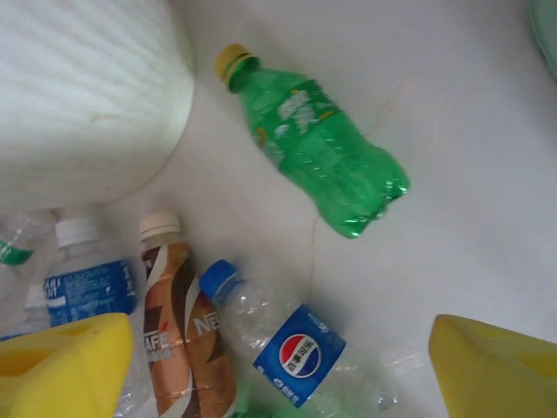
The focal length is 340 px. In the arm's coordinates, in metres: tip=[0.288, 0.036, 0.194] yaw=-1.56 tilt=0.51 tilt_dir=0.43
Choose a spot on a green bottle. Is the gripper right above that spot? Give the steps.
Green bottle: pixel (317, 152)
Going straight down, the gripper lands at: (331, 251)
Offset right in the image ≈ -0.005 m
Offset up in the image ≈ 0.068 m
Image right, in the arm's axes = (cos(yaw), sin(yaw)) = (cos(-1.56), sin(-1.56)) = (0.011, -1.000)
Image up, in the arm's axes = (-sin(yaw), cos(yaw)) = (1.000, 0.011)
Move = offset right · image right + offset up · image up = -0.005 · (0.011, -1.000) + 0.068 · (1.000, 0.011) = (0.068, 0.006) m
Target = tip + move = (0.288, 0.036) + (0.068, 0.006) = (0.356, 0.042) m
Length of the move = √(0.068² + 0.006²) = 0.068 m
Lined up (within 0.02 m)? 0.068 ≥ 0.02, so no
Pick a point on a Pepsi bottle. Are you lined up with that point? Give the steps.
Pepsi bottle: pixel (297, 352)
Going straight down, the gripper lands at: (331, 251)
Offset right in the image ≈ -0.018 m
Offset up in the image ≈ -0.060 m
Image right, in the arm's axes = (cos(yaw), sin(yaw)) = (cos(-1.56), sin(-1.56)) = (0.011, -1.000)
Image up, in the arm's axes = (-sin(yaw), cos(yaw)) = (1.000, 0.011)
Move = offset right · image right + offset up · image up = -0.018 · (0.011, -1.000) + (-0.060) · (1.000, 0.011) = (-0.060, 0.017) m
Target = tip + move = (0.288, 0.036) + (-0.060, 0.017) = (0.228, 0.053) m
Length of the move = √((-0.060)² + 0.017²) = 0.062 m
Lined up (within 0.02 m)? 0.062 ≥ 0.02, so no
